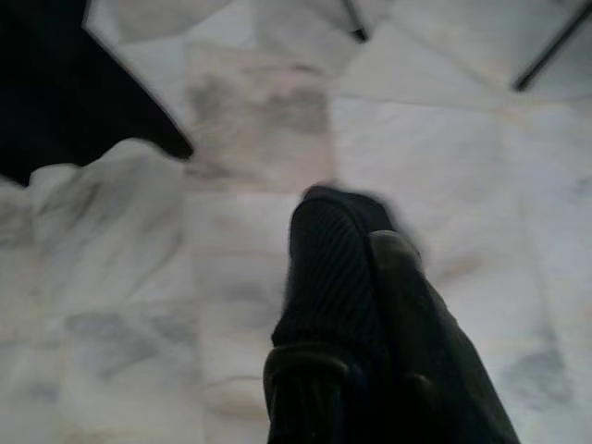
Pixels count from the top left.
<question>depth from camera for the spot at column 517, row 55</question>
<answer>786 mm</answer>
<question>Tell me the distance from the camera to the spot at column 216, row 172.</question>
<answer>785 mm</answer>
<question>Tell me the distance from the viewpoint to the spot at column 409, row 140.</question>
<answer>760 mm</answer>
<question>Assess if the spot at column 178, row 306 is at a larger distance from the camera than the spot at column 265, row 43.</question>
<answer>No</answer>
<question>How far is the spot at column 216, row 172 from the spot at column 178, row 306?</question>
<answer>283 mm</answer>
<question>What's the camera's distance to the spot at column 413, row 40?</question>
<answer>817 mm</answer>
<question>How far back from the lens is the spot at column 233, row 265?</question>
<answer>731 mm</answer>
